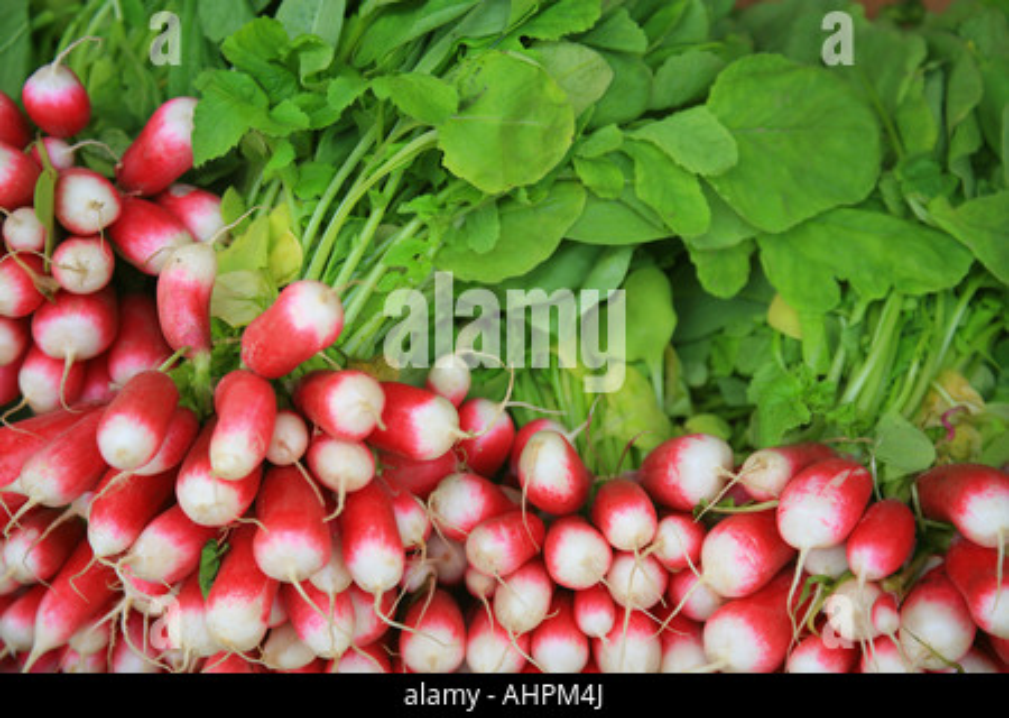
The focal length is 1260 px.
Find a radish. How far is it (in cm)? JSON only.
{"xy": [241, 595], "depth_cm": 40.2}
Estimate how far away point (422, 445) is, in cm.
41.9
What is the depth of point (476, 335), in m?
0.474
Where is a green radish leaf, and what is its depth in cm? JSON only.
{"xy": [792, 140], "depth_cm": 46.5}
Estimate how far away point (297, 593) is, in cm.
41.9
